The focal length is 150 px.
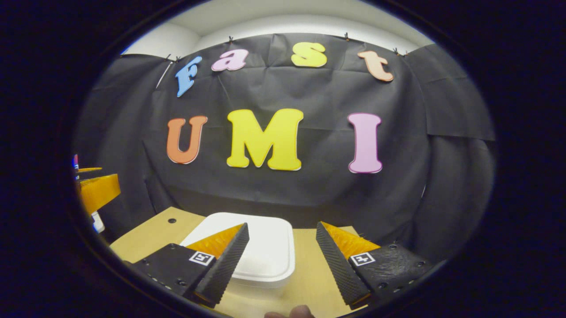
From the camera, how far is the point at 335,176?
0.586 m

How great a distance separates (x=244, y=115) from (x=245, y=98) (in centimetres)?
11.0

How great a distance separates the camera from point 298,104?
58.6cm

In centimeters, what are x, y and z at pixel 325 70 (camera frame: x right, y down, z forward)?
(20.8, -54.1, 54.1)

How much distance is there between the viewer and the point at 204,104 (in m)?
0.618

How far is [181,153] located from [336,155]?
806 millimetres

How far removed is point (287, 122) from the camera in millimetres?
595

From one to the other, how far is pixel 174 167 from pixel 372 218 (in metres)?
1.163

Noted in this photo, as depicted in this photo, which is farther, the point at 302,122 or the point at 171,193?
the point at 171,193

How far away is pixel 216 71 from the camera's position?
58.9 centimetres

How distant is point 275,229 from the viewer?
0.985 feet

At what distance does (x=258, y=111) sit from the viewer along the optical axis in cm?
60.2

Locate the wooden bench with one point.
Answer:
(146, 240)

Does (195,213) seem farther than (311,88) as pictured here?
Yes

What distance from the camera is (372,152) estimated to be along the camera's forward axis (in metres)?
0.529

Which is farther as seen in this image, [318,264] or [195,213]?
[195,213]

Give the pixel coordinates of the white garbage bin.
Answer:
(265, 251)

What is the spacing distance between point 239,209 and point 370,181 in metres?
0.653

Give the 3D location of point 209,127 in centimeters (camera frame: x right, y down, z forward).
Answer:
(-37.9, -21.4, 62.8)
